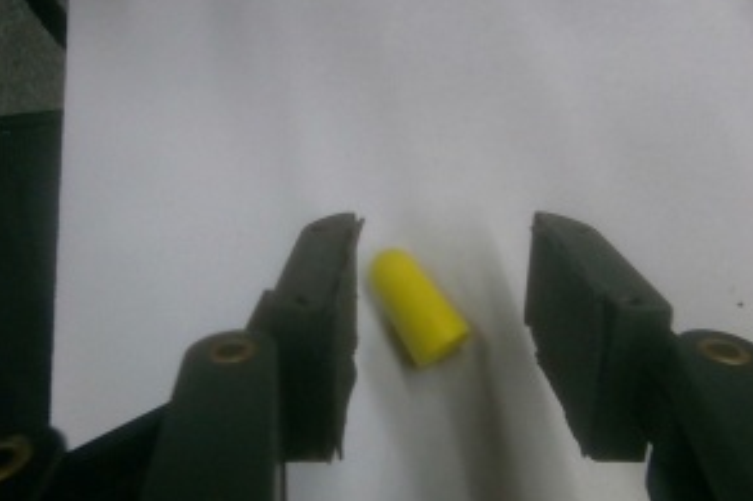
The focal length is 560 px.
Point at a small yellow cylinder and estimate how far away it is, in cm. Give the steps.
Pixel: (420, 304)
Opposite edges: (386, 250), (446, 355)
Size in pixels = sqrt((446 - 386)^2 + (355 - 250)^2) = 121 px
Actual size ≈ 2.6 cm
Distance = focal length * actual size / size in pixels = 560 * 2.6 / 121 = 12.0 cm
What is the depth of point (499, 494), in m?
0.106
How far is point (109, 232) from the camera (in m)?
0.130
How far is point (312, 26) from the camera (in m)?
0.152
